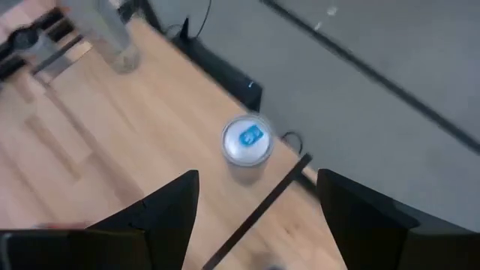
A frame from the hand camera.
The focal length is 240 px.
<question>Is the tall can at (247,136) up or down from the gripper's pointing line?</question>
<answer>down</answer>
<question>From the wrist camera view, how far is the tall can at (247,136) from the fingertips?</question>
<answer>roughly 12.5 centimetres</answer>
